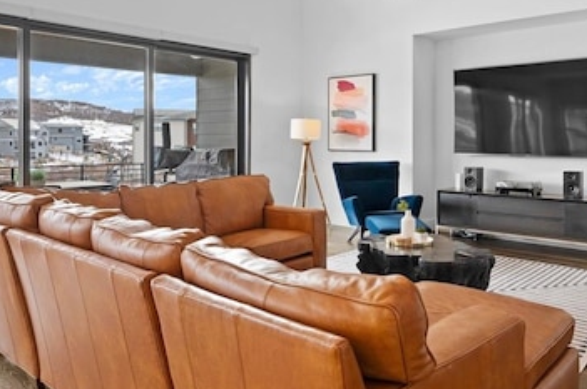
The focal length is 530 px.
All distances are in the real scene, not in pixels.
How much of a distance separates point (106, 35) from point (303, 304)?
16.6 feet

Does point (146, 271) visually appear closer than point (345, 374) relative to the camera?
No

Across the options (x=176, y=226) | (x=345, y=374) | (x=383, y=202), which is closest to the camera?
(x=345, y=374)

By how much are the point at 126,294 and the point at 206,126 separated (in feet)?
16.7

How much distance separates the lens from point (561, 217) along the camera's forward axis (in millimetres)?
5064

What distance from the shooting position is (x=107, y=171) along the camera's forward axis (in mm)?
5789

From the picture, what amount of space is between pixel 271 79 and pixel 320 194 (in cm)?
170

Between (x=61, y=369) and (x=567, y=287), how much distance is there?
359 centimetres

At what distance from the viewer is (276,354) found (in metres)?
1.23

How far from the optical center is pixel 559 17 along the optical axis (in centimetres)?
511

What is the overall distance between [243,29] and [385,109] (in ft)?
6.86

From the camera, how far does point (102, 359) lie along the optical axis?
2.03m

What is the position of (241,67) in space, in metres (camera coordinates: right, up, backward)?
(-0.67, 1.68, -6.88)

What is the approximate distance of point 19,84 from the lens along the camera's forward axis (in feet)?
16.5

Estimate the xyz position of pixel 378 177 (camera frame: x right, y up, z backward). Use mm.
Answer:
(994, 205, -6055)

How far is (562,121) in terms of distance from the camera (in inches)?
210

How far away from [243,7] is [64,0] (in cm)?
225

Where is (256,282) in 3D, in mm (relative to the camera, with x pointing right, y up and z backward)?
(-91, -224, -1403)

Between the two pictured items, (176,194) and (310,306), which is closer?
(310,306)

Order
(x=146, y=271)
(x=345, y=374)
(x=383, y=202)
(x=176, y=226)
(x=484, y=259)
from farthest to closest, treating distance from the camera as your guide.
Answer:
1. (x=383, y=202)
2. (x=176, y=226)
3. (x=484, y=259)
4. (x=146, y=271)
5. (x=345, y=374)

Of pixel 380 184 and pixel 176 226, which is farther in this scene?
pixel 380 184

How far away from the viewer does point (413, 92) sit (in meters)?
6.21

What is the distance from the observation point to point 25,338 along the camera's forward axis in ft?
8.67
